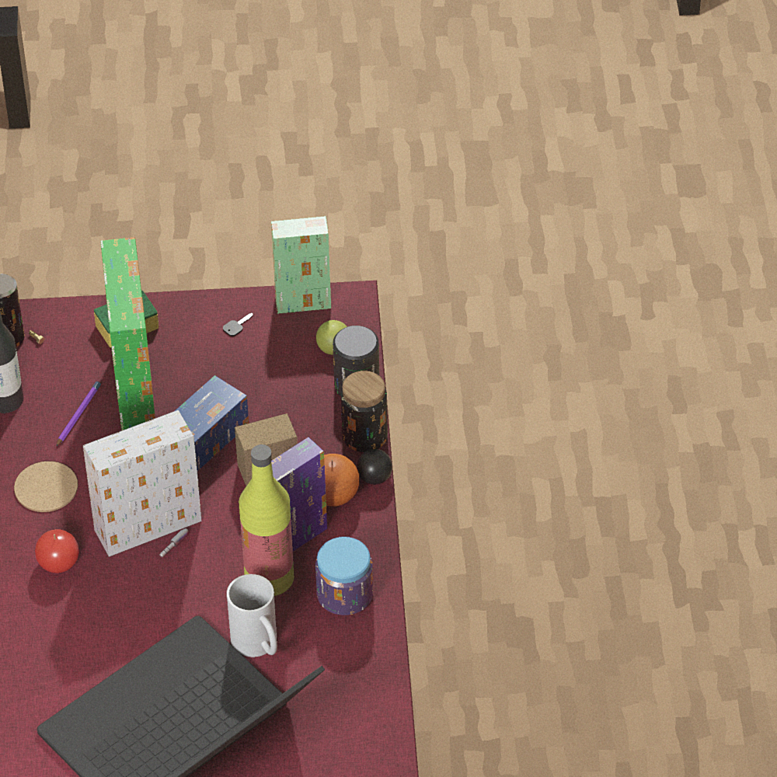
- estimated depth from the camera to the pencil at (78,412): 4.79 meters
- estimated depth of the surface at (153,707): 4.41 meters
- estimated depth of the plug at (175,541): 4.62 meters
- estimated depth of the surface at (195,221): 6.31 meters
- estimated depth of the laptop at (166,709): 4.41 meters
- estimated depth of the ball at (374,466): 4.66 meters
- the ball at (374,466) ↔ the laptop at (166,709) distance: 0.53 meters
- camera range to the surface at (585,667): 5.54 meters
